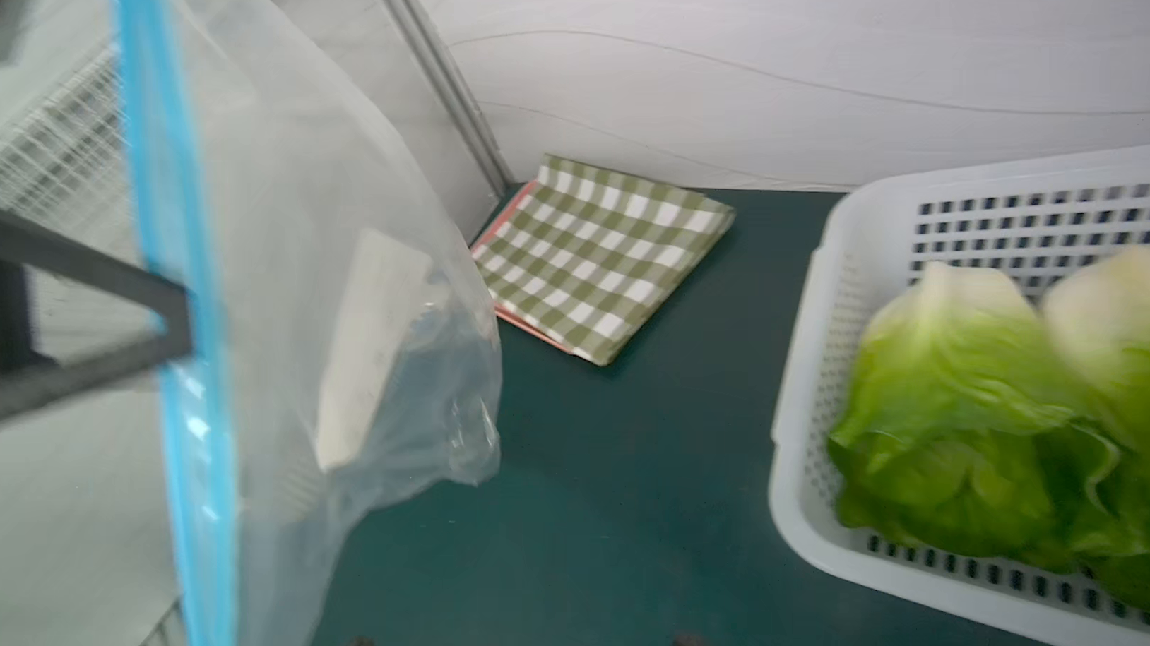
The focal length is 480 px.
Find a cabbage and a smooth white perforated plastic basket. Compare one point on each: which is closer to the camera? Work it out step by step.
Cabbage: pixel (968, 404), depth: about 23.2 cm
Smooth white perforated plastic basket: pixel (1033, 219), depth: about 32.3 cm
Depths: 23.2 < 32.3
Closer: cabbage
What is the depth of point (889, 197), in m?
0.334
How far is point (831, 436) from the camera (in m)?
0.279
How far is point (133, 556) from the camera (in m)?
0.586
